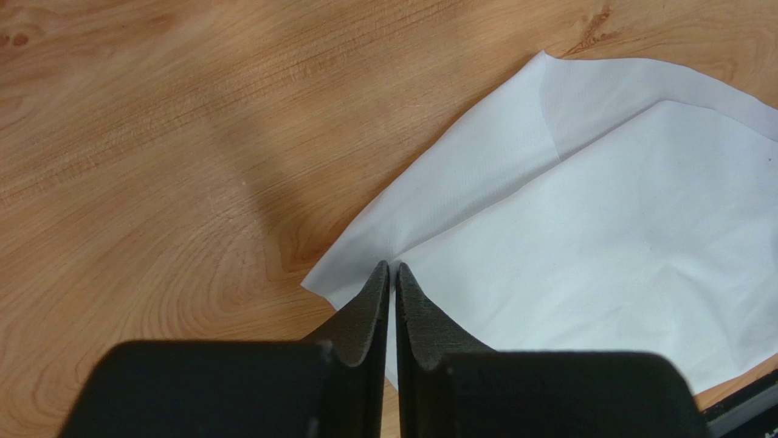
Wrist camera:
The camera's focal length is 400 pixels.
<question>Is the white underwear at x=594, y=210 positioned less than 0.2 m from the arm's fingertips?</question>
<answer>yes</answer>
